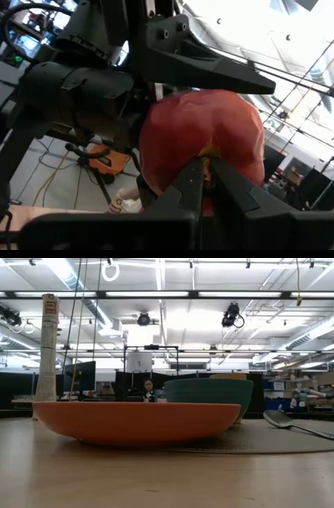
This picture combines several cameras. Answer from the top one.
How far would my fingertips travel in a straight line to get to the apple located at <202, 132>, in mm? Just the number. 16
